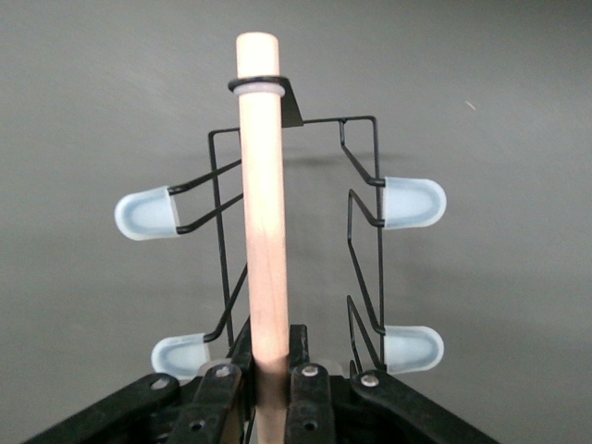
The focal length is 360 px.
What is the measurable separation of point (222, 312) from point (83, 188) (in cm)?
20.4

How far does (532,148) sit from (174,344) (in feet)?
1.26

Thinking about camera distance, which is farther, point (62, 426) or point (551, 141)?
point (551, 141)

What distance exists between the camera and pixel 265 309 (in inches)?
4.81

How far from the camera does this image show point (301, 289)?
0.40 meters

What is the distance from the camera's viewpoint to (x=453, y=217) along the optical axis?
379 mm

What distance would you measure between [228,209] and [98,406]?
0.967 feet

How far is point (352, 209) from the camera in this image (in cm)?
38.2

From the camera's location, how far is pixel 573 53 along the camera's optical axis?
351 millimetres

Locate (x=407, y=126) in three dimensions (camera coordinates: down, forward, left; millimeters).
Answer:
(-102, 367, -111)

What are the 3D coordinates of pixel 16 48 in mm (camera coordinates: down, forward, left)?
(-185, 371, 294)

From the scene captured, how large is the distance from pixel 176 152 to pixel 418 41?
0.893 feet

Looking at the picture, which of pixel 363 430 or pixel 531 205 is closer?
pixel 363 430

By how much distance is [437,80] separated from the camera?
0.36 m

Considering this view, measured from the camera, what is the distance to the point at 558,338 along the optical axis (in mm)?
393

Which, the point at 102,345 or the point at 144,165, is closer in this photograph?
the point at 144,165

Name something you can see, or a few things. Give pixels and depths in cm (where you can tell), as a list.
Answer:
- black cup holder (365, 231)
- light wooden rod (261, 203): 11.6 cm

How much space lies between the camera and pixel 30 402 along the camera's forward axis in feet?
1.41
